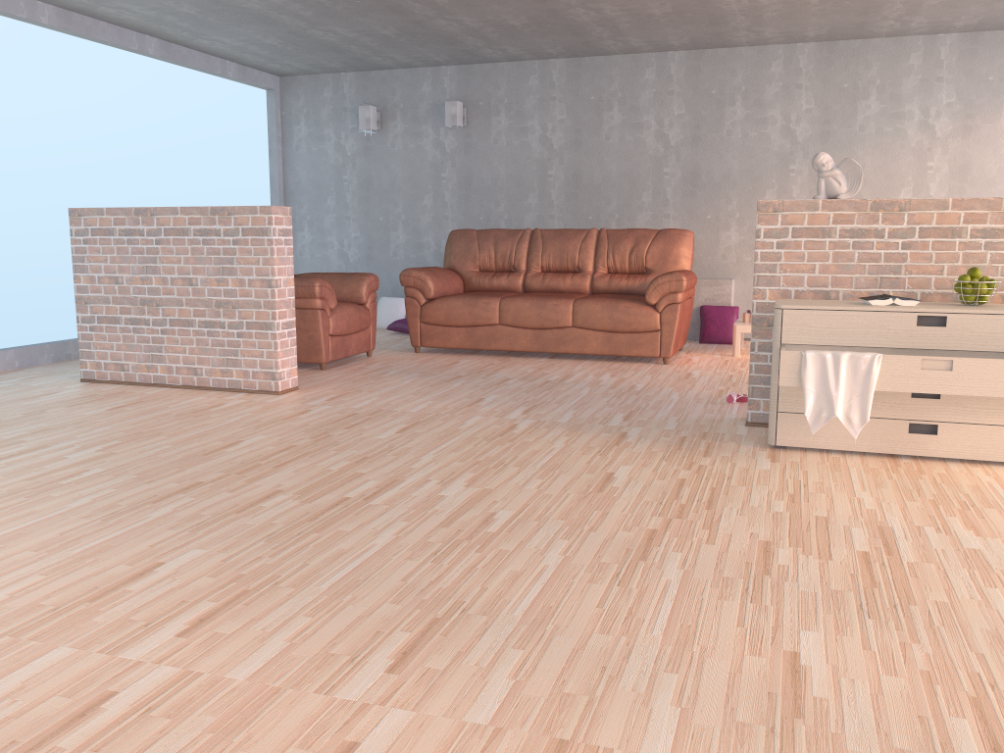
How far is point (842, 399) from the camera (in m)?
3.33
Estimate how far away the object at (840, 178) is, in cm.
395.0
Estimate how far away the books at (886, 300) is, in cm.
361.4
